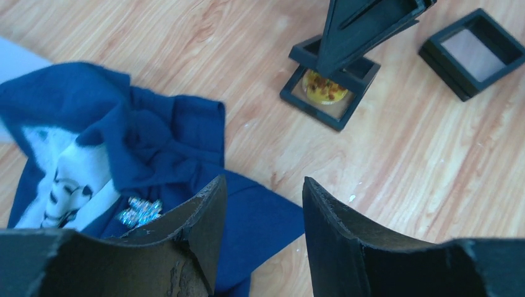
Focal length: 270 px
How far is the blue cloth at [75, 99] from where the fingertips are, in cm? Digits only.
15.7

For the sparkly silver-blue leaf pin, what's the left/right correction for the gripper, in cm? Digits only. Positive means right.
-9.9

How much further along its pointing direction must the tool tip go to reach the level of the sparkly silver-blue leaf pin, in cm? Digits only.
1.7

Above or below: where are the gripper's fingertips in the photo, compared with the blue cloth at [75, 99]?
below

